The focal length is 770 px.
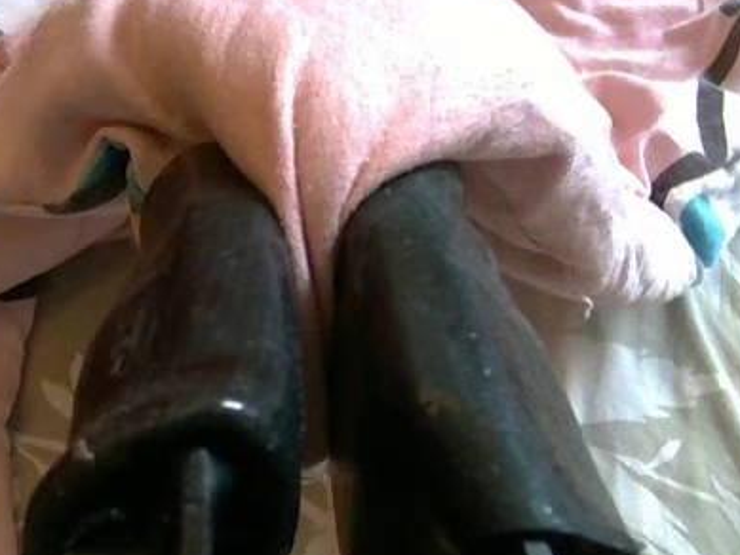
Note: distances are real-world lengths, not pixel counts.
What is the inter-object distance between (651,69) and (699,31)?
3.0 centimetres

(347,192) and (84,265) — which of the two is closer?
(347,192)

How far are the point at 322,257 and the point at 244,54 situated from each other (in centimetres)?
2.2

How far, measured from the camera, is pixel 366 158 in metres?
0.07

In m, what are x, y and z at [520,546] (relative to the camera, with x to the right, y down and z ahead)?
(0.015, 0.027, 0.077)

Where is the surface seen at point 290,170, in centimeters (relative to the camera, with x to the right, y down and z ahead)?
(-0.7, -0.9, 6.5)

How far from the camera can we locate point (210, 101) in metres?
0.07

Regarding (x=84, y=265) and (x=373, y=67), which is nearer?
(x=373, y=67)

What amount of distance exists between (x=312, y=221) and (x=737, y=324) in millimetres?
373

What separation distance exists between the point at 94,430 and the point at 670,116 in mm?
329

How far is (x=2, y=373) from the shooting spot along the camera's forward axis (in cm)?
31.9

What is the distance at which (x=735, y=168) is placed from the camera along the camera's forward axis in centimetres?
34.9

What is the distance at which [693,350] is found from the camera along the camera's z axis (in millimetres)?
383

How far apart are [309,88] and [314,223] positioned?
13 millimetres

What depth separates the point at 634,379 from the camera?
0.37 m

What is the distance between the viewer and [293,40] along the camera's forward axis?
7.1cm

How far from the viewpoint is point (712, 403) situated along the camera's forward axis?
0.37 m

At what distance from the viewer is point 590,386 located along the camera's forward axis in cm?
36.9

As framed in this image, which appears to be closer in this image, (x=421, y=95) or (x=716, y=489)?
(x=421, y=95)

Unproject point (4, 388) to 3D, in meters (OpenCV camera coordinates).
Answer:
(-0.162, 0.050, 0.318)
